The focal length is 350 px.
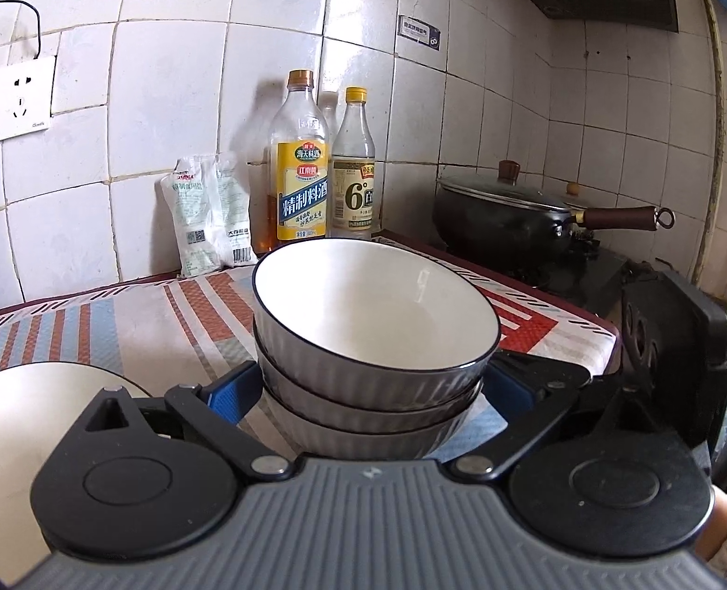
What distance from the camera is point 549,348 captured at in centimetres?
30.8

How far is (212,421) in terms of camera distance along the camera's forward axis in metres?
0.07

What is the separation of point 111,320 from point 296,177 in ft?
0.92

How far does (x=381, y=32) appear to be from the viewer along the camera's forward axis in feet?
1.55

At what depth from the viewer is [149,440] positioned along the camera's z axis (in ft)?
0.20

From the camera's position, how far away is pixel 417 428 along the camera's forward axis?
118 millimetres

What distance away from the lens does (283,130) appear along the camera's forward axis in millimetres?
412

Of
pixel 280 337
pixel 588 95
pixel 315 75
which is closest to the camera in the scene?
pixel 280 337

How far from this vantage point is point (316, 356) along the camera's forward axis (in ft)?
0.35

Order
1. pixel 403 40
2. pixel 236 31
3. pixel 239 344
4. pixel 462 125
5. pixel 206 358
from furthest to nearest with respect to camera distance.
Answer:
pixel 462 125, pixel 403 40, pixel 236 31, pixel 239 344, pixel 206 358

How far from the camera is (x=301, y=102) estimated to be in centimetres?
40.5

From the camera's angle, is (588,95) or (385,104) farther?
(588,95)

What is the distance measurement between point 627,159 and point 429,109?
72.8cm

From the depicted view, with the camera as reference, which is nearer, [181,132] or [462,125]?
[181,132]

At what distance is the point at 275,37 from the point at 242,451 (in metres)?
0.51

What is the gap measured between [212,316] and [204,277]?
10.2cm

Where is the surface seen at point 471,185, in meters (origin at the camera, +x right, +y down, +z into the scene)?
(0.178, -0.181, 0.539)

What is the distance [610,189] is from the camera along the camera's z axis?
87.6 centimetres

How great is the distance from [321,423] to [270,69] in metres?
0.46

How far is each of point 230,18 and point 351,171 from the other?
288 millimetres

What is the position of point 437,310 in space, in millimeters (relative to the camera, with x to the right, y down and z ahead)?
(39, 8, 180)

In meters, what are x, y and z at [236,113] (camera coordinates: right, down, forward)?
(-0.170, -0.239, 0.396)

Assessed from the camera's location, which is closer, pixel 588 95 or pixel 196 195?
pixel 196 195
